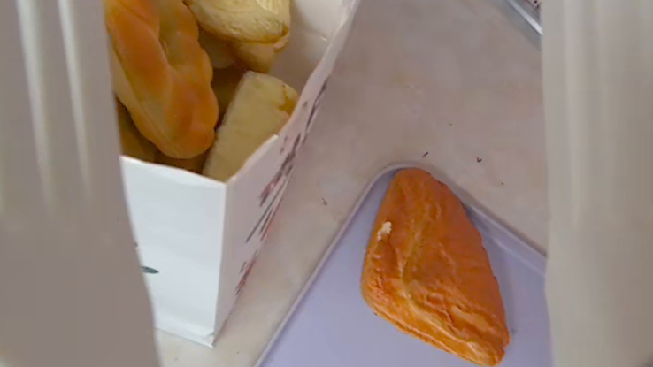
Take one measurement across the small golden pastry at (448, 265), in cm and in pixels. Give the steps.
True span ~ 8.4 cm
Edge pixels: (415, 335), (470, 221)
Apparent span = sqrt((470 - 415)**2 + (335 - 221)**2) = 127 px
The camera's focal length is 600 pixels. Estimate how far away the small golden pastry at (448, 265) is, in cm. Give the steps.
Depth = focal length * true span / apparent span = 600 * 8.4 / 127 = 39.7 cm
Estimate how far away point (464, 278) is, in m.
0.409
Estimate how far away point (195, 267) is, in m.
0.230
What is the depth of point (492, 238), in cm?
47.3
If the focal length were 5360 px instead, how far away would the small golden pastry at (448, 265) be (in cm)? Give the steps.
Depth = focal length * true span / apparent span = 5360 * 8.4 / 127 = 354.5 cm
